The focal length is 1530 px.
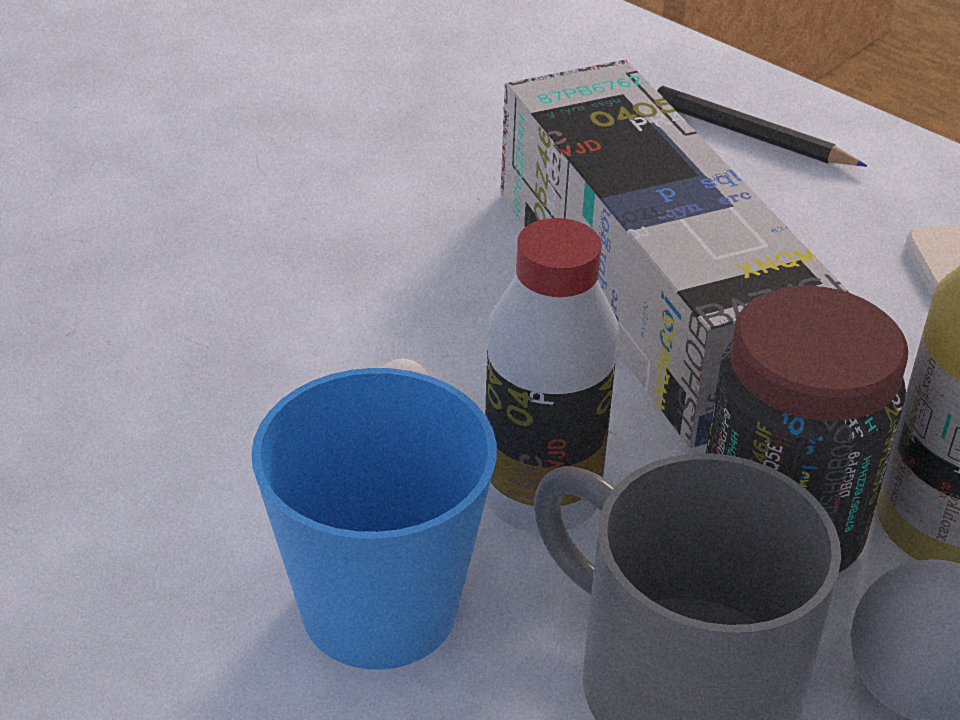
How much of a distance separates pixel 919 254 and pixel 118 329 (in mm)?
382

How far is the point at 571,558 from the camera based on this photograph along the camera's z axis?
22.24 inches

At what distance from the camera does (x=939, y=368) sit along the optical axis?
552mm

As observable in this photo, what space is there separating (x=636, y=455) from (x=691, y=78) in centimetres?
31.6

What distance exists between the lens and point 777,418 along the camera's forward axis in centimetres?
54.0

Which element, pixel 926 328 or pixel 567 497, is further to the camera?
pixel 567 497

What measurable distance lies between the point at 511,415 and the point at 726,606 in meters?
0.108

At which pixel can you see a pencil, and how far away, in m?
[757, 128], 0.825 m

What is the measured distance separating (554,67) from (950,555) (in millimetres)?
407

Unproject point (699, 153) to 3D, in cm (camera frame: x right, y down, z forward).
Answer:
(10.0, -9.4, 69.9)

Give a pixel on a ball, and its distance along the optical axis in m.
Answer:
(912, 639), 0.512 m

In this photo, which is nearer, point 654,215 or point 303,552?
point 303,552

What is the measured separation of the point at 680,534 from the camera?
55.6 cm

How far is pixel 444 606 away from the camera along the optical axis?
1.783ft

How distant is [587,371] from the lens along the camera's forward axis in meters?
0.557

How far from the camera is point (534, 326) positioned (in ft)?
1.802

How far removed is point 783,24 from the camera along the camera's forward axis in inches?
85.78

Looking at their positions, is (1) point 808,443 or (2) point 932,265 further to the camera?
(2) point 932,265

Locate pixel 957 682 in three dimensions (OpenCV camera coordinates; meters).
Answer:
(0.159, 0.107, 0.509)
